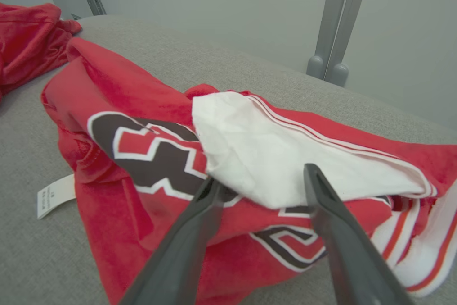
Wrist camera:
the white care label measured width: 3 cm
